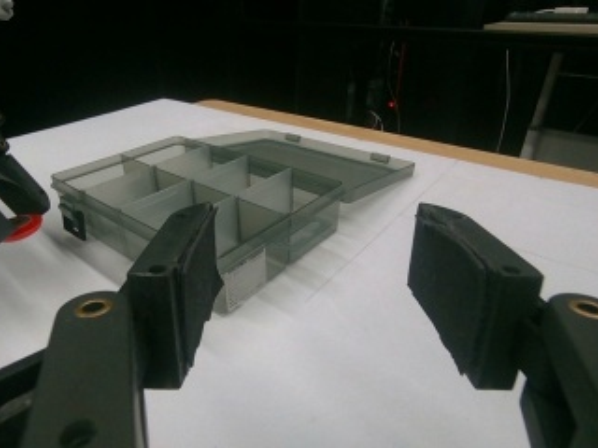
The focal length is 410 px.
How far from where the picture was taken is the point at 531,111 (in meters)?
1.570

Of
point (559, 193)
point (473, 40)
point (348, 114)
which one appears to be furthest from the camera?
point (348, 114)

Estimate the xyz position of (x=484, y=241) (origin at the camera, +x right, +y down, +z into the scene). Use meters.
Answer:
(0.039, 0.004, 0.086)

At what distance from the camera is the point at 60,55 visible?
2.702ft

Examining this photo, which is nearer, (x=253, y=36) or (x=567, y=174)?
(x=567, y=174)

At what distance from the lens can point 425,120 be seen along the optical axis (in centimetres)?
183.7

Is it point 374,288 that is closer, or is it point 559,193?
point 374,288

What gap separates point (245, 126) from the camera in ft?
1.853

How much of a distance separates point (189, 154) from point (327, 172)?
0.463 feet

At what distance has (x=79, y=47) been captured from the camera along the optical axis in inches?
33.57

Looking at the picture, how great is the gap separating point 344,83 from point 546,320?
1788mm

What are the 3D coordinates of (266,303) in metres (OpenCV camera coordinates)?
(-0.020, 0.048, 0.248)

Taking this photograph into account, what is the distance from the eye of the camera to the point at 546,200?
36.4cm

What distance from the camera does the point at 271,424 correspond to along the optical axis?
17.8 cm

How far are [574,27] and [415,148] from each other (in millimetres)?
957

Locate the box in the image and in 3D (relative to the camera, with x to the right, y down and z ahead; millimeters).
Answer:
(260, 236), at (-22, 7, 235)

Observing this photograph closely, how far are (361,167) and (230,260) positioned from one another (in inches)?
9.72

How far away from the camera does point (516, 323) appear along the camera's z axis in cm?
7.8
